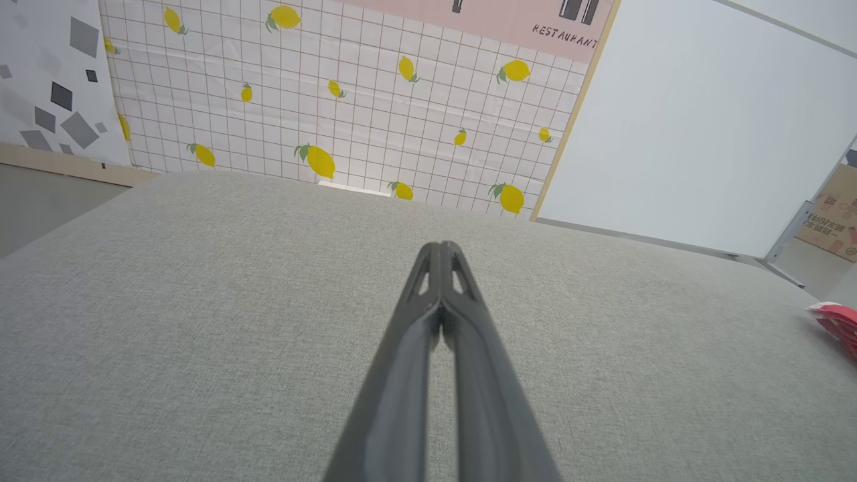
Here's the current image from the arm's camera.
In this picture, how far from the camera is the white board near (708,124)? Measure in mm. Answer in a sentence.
The camera is 1026 millimetres from the white board near (708,124).

